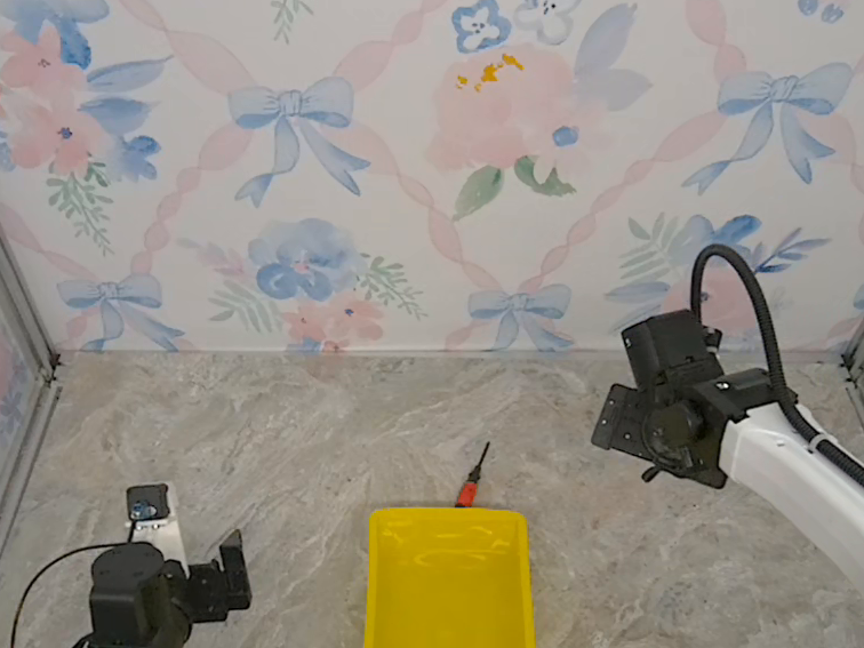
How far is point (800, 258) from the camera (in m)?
1.129
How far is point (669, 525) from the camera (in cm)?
105.4
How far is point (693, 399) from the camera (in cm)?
67.5
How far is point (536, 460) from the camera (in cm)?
111.3
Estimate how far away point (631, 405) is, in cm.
85.2
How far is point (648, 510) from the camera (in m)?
1.066
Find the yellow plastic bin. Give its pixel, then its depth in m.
(449, 636), 0.955 m
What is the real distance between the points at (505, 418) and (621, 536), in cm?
22.6
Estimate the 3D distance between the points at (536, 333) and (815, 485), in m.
0.686
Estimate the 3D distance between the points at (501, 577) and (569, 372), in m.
0.406
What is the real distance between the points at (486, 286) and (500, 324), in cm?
7.2
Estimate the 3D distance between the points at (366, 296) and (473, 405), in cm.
21.2
